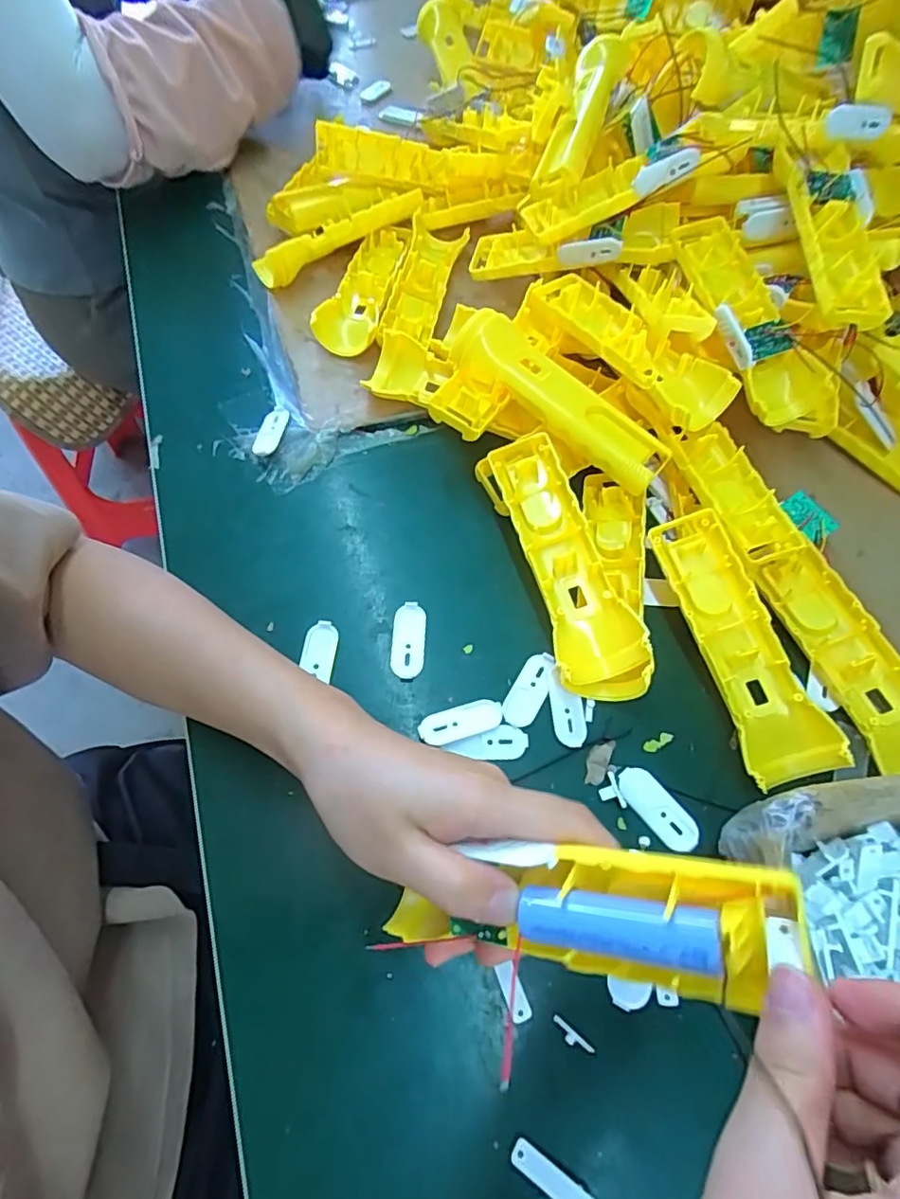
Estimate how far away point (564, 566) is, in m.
0.342
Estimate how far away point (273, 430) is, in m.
0.425
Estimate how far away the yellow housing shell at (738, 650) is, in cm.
33.8
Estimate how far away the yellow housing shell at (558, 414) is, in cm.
39.3
